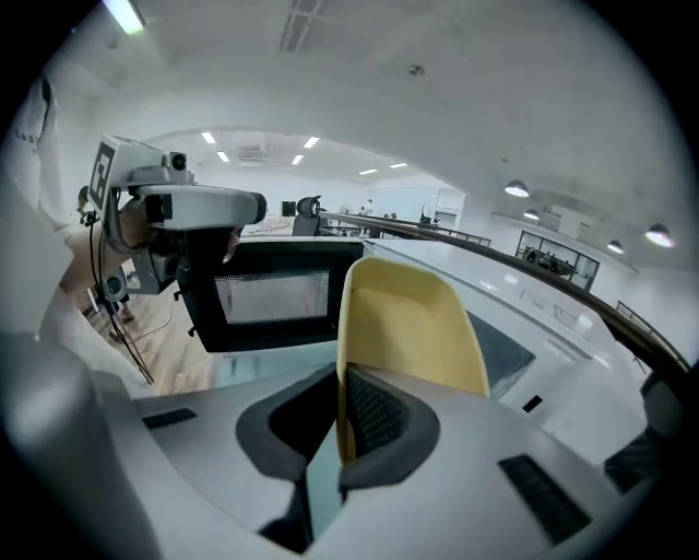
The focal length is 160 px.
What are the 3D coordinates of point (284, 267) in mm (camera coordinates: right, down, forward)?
(-112, -26, 278)

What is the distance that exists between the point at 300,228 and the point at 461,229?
16.914 feet

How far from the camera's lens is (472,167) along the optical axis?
9.342 ft

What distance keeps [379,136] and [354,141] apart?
42.9 centimetres

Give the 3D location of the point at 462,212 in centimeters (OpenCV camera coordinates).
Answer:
(339.2, -207.1, 412.4)

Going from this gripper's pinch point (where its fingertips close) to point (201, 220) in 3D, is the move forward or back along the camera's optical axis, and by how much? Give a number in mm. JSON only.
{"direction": "back", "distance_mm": 19}

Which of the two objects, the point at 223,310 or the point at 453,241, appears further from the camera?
the point at 453,241

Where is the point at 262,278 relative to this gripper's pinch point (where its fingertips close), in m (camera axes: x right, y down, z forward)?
(-0.146, -0.060, 0.169)

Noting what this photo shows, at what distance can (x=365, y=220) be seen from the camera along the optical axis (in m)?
1.297

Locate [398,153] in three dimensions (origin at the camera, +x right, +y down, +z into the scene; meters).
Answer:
(0.883, -2.283, 2.430)

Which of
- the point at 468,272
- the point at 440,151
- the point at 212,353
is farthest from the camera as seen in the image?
the point at 440,151

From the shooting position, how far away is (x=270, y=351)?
1.118 feet

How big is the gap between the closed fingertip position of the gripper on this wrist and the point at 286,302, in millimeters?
240

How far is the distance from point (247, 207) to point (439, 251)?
0.315 metres

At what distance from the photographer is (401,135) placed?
2.153 m

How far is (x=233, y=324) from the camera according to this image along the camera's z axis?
300mm

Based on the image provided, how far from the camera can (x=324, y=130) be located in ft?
6.346

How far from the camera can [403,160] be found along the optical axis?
253.3 centimetres

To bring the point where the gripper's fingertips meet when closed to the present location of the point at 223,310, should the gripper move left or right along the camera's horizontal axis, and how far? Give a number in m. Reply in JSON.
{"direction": "left", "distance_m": 0.238}

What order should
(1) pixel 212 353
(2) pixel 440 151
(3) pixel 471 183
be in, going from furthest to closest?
(3) pixel 471 183, (2) pixel 440 151, (1) pixel 212 353

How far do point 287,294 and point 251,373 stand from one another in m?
0.182

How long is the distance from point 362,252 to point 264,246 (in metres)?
0.170

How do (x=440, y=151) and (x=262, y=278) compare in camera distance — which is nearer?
(x=262, y=278)

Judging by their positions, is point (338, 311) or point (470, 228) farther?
point (470, 228)

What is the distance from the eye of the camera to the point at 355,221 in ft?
4.556

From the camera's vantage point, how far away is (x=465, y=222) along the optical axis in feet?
14.257

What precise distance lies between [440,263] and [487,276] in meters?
0.069
